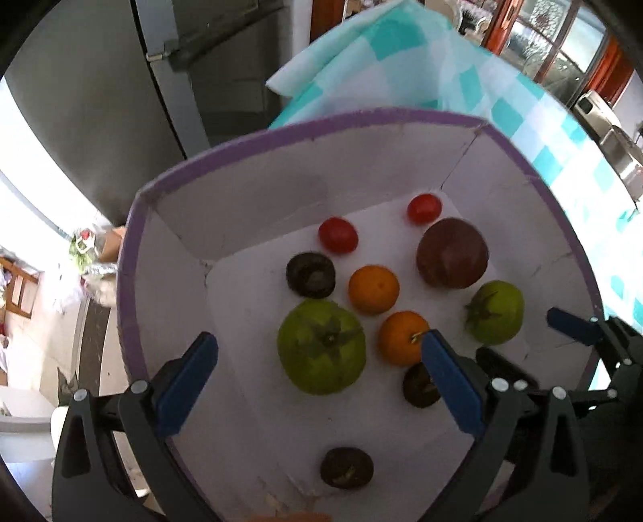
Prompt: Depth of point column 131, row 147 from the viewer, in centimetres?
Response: About 41 cm from the camera.

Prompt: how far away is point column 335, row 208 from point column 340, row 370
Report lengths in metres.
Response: It comes to 0.16 m.

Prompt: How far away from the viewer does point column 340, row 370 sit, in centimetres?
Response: Roughly 15 cm.

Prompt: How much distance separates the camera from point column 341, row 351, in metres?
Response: Point column 341, row 351 sits about 0.15 m away.

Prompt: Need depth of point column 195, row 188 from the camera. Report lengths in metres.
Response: Around 0.15 m.

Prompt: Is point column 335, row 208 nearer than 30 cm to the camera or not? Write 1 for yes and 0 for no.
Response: 1

